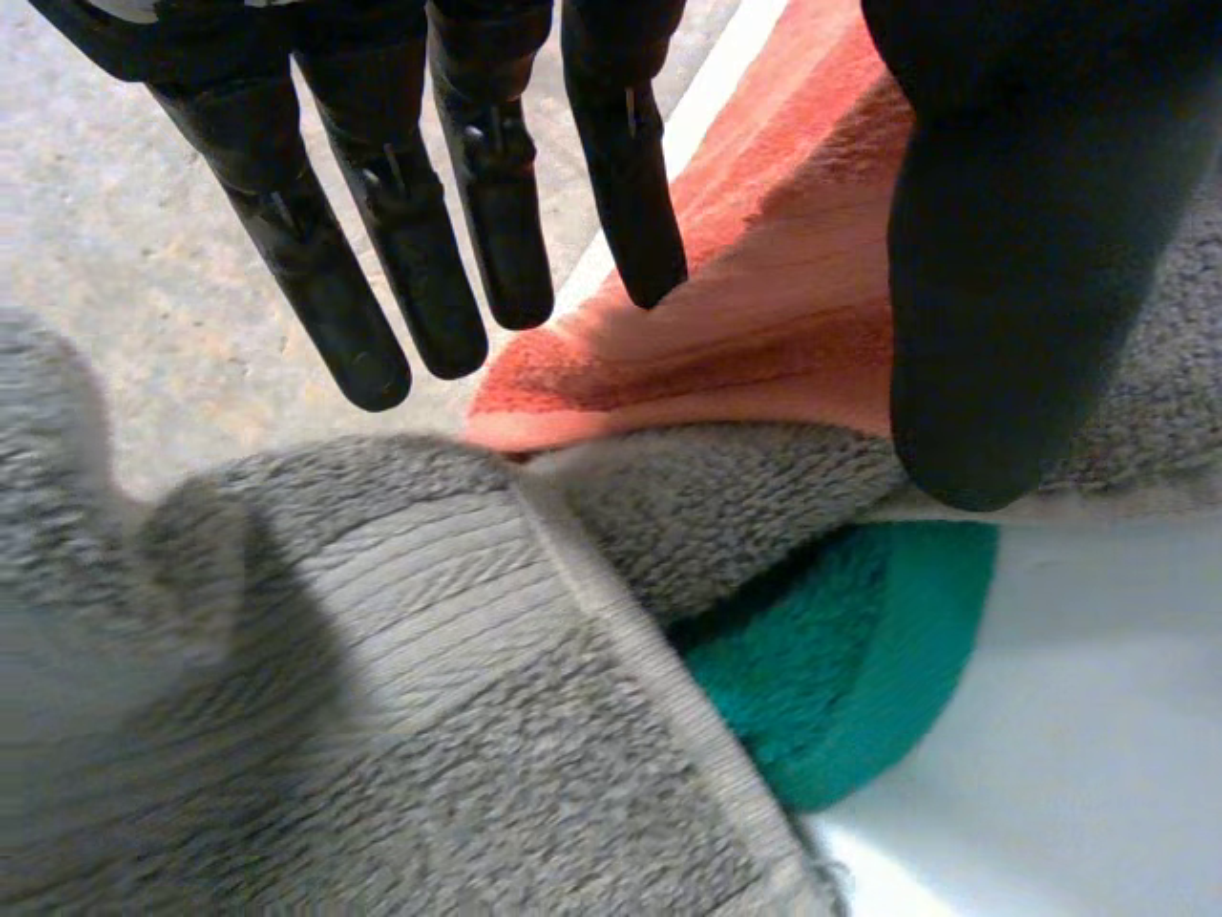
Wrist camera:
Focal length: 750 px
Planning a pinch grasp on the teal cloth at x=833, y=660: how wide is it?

about 3.6 centimetres

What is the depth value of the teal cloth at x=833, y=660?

about 12.3 centimetres

